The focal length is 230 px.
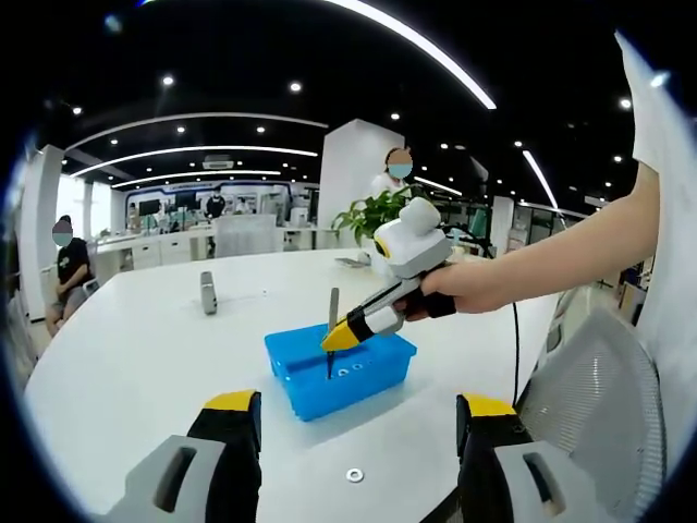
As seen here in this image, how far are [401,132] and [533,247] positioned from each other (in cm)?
396.0

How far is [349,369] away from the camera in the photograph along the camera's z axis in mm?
313

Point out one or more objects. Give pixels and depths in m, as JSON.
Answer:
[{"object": "blue container", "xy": [327, 397], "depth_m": 0.217}, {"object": "tweezers", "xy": [332, 320], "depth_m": 0.268}]

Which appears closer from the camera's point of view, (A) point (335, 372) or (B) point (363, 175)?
(A) point (335, 372)

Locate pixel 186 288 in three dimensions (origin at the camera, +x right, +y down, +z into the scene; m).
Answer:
(-0.532, 0.015, 0.552)

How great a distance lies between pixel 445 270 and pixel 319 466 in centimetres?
23.4

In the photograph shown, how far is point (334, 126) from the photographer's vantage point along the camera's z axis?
322.1 centimetres

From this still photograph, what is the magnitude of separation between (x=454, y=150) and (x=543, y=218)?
2.688 metres

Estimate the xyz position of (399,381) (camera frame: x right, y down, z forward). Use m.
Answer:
(0.051, 0.134, 0.292)

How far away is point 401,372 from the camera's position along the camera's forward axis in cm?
28.3

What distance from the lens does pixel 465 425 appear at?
78mm

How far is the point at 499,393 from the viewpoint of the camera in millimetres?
260

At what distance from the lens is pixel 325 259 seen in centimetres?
103.3

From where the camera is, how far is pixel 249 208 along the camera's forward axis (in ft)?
14.739

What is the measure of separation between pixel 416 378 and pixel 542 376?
0.705 feet

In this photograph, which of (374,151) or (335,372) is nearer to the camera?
(335,372)

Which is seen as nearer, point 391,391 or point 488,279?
point 488,279

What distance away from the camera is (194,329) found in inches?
14.07
